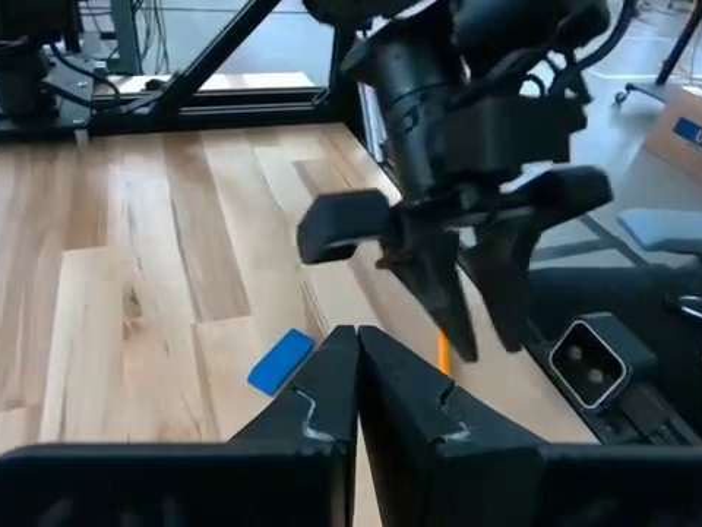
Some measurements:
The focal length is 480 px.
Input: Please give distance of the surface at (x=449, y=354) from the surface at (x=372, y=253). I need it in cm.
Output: roughly 11.8 centimeters
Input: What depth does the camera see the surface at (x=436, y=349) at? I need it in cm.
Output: roughly 34.2 centimeters
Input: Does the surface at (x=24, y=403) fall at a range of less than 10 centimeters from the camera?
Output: no
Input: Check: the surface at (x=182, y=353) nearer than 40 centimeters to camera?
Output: yes
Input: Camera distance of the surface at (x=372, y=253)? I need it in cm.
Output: roughly 41.6 centimeters
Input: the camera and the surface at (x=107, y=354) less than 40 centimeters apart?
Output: yes
